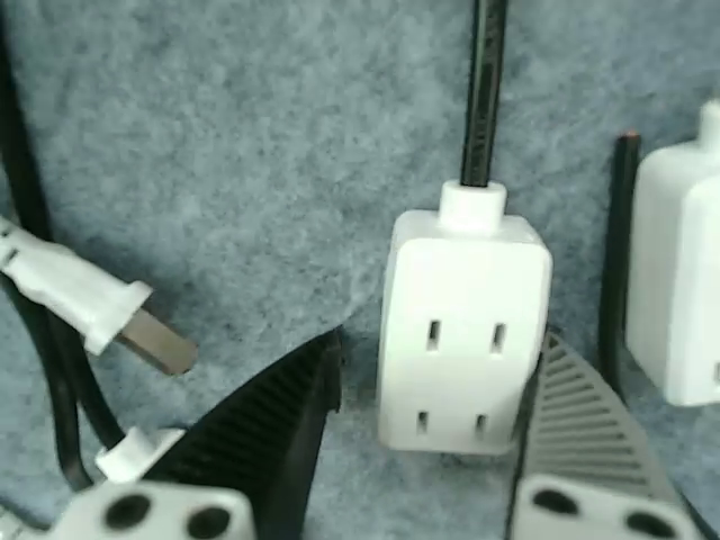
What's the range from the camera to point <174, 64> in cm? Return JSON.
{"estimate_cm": 9.3}
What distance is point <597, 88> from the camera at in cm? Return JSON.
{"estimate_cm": 9.1}
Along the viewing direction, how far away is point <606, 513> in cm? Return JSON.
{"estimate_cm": 7.2}
